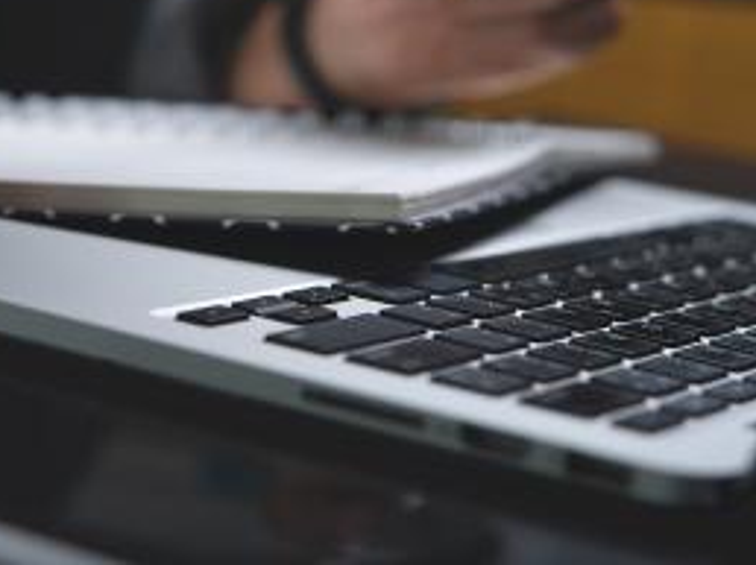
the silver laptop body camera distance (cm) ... 61
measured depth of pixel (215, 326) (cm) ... 64
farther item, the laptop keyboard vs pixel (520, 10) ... pixel (520, 10)
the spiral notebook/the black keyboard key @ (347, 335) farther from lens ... spiral notebook
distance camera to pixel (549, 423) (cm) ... 59
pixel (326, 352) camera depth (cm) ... 62
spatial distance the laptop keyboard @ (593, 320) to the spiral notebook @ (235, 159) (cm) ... 16
